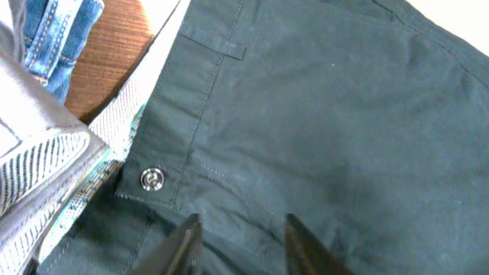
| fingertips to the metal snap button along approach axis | 7.9 centimeters |
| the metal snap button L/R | left |
